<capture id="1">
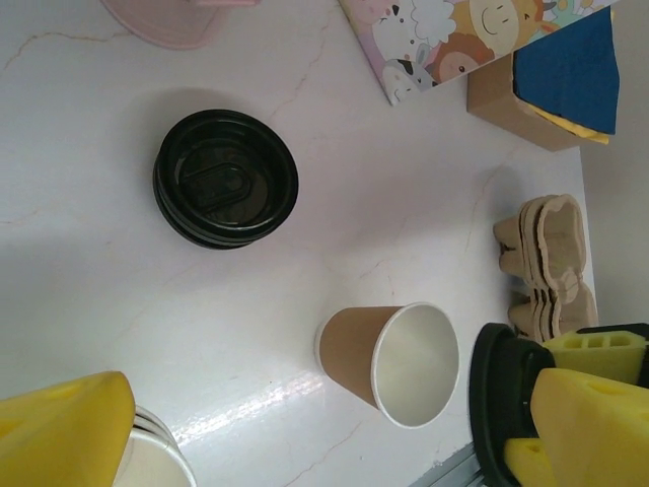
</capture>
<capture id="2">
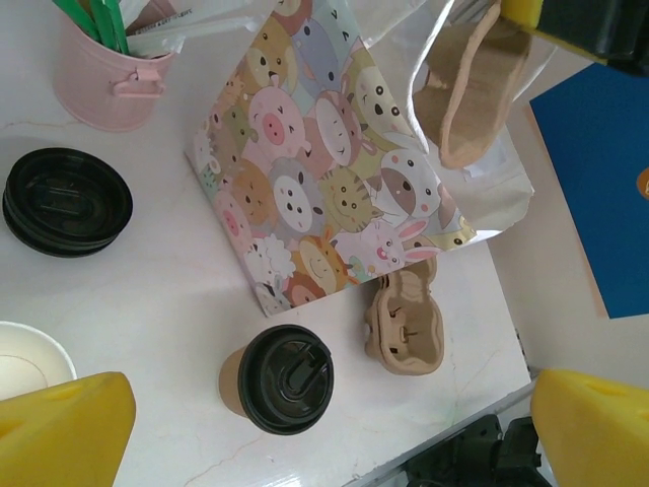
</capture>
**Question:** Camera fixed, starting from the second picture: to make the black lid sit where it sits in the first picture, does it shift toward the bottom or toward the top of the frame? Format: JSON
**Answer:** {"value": "toward the top"}

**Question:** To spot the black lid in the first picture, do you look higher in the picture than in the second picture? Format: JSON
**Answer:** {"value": "yes"}

